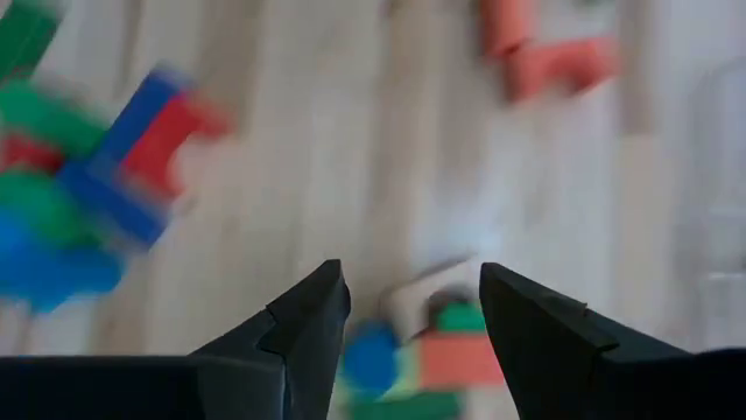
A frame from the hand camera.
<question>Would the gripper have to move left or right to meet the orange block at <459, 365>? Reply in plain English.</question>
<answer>With the gripper as reference, the orange block at <459, 365> sits to the right.</answer>
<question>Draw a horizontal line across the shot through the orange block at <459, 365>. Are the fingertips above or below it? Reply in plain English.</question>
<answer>In the shot, the fingertips are above the orange block at <459, 365>.</answer>
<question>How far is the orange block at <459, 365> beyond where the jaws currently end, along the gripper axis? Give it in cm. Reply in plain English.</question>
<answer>The fingertips would draw even with the orange block at <459, 365> after a forward move of 8.3 centimetres.</answer>
